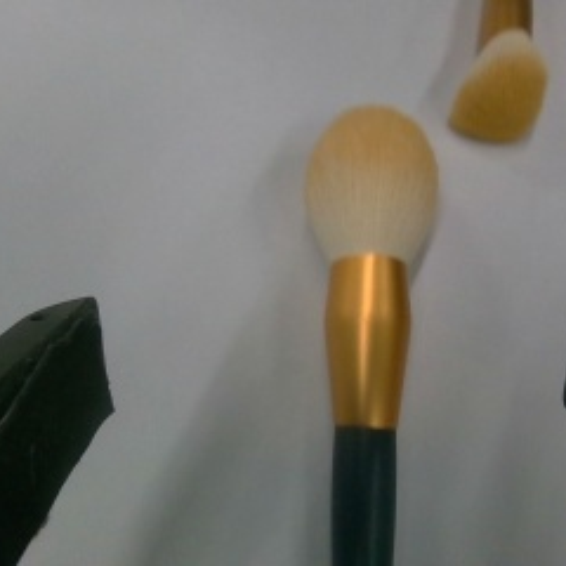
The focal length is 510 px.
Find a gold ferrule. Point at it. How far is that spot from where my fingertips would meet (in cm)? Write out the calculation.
Where the fingertips would meet: pixel (329, 317), depth: about 11.4 cm
Gold ferrule: pixel (366, 321), depth: about 13.6 cm
Forward = object depth - fingertip depth = 13.6 - 11.4 = 2.2 cm
Right of the fingertips: about 1.2 cm
Down from the fingertips: about 0.3 cm
Straight-line distance = sqrt(forward^2 + right^2 + down^2) = sqrt(2.2^2 + 1.2^2 + 0.3^2) = 2.5 cm
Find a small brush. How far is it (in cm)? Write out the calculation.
Location: (503, 90)
Opposite edges: (476, 61), (546, 83)
Apparent span = sqrt((546 - 476)^2 + (83 - 61)^2) = 73 px
Physical span: about 2.4 cm
Depth = focal length * physical span / apparent span = 510 * 2.4 / 73 = 16.8 cm
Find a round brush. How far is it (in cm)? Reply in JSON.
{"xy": [373, 168], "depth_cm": 14.0}
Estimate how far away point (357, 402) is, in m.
0.133
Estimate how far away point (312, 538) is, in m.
0.142
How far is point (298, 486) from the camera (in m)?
0.146
